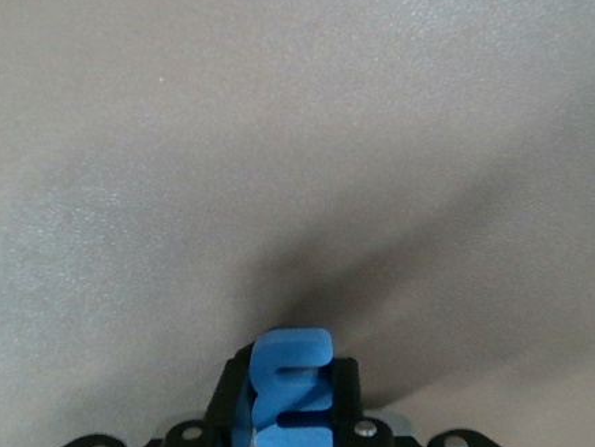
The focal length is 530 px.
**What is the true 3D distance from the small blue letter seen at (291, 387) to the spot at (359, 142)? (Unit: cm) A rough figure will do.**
~7 centimeters

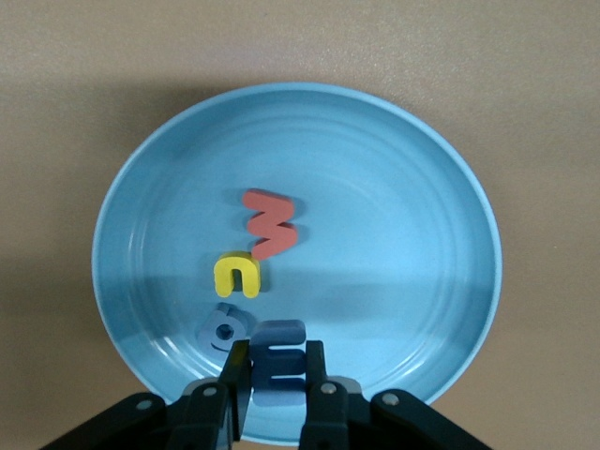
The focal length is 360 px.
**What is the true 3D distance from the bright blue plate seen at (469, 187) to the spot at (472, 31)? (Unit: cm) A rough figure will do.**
~7 centimeters

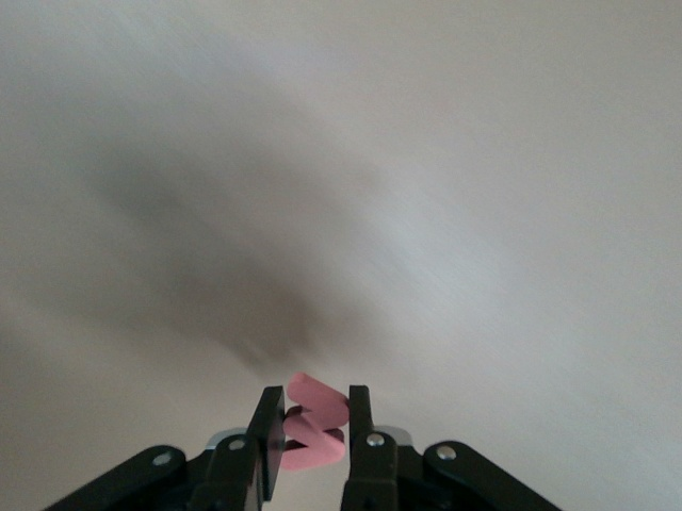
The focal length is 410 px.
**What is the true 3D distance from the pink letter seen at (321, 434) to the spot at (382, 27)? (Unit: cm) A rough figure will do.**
~18 centimeters

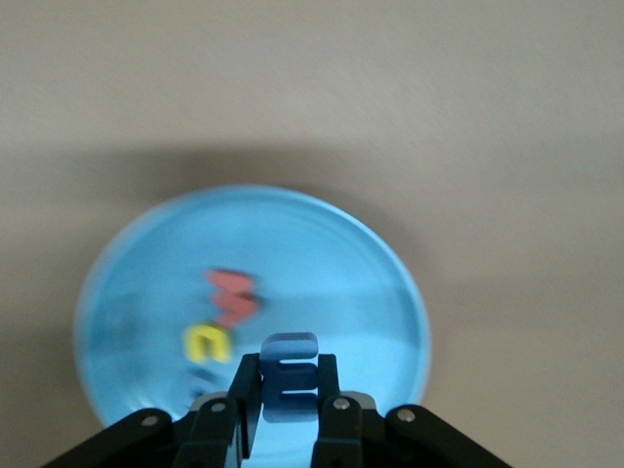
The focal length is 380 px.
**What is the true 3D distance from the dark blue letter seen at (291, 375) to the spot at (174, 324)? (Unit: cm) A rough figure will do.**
~11 centimeters

